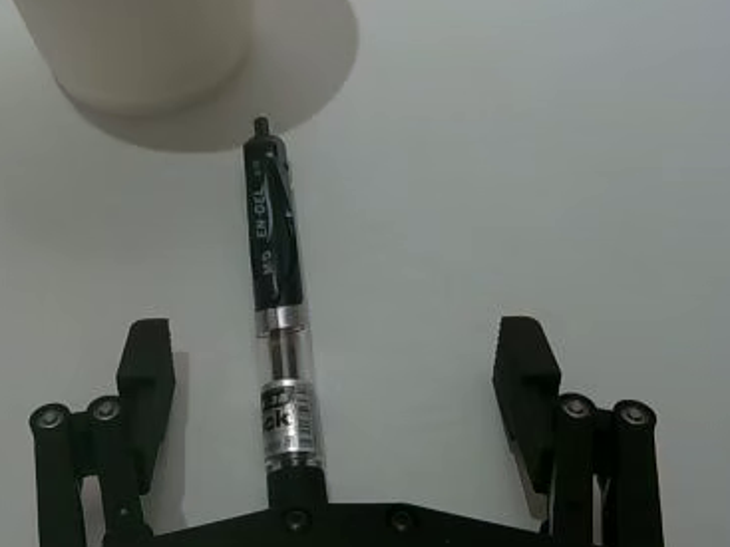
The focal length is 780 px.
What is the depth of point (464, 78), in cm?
23.9
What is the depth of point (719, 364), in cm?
18.5
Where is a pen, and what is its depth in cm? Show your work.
Location: (283, 335)
Edge pixels: (256, 314), (305, 309)
Span in pixels = √((305 − 256)² + (314 − 309)²) = 49 px
Physical span ≈ 1.2 cm
Distance = focal length × physical span ÷ span in pixels = 780 × 1.2 ÷ 49 = 19.1 cm
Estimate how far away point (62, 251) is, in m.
0.205
